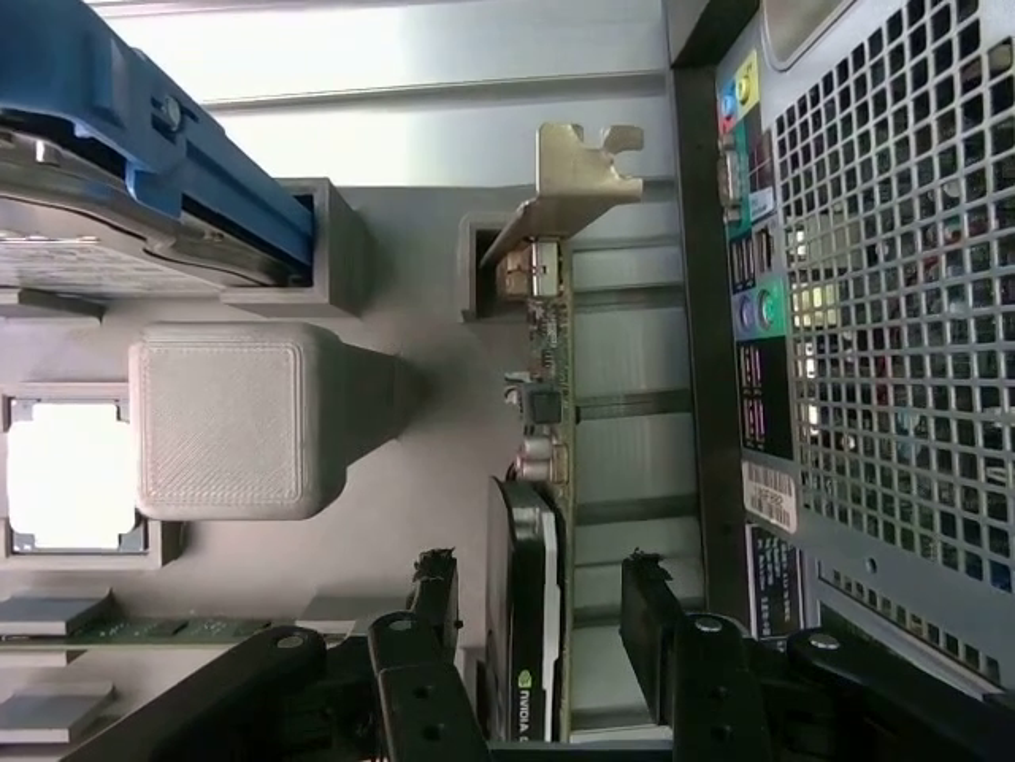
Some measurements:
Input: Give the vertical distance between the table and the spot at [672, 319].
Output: ~0 mm.
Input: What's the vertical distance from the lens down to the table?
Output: ~231 mm.
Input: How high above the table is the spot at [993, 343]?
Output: ~130 mm.
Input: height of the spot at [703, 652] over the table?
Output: ~139 mm.
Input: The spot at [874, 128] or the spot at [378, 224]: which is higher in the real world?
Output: The spot at [874, 128].
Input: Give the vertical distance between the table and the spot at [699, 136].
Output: ~19 mm.
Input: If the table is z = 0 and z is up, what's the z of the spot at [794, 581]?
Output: ~19 mm.
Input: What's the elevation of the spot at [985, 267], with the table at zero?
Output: ~129 mm.
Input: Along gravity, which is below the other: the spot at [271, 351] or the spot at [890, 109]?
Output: The spot at [890, 109].
